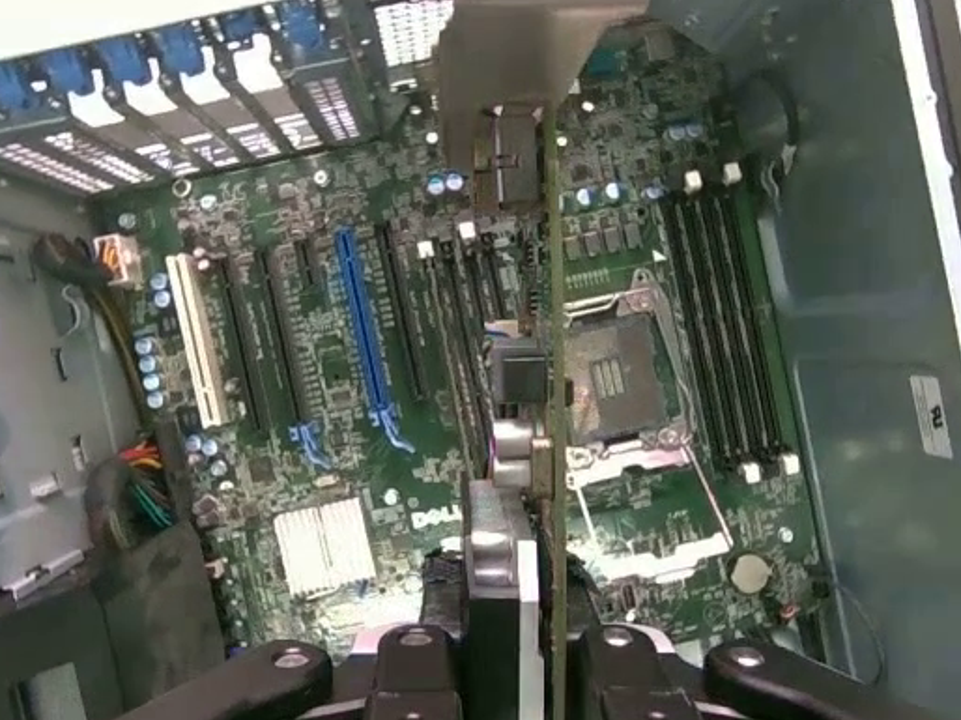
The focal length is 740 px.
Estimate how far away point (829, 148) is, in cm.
29.4
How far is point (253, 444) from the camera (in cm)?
37.1
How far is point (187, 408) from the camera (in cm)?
36.9
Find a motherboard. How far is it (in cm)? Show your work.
Pixel: (322, 305)
Endpoints: (188, 461), (770, 307)
Apparent size = √((770 - 188)² + (461 - 307)²) = 602 px
Actual size ≈ 30.3 cm
Distance from the camera = focal length × actual size / apparent size = 740 × 30.3 / 602 = 37.2 cm
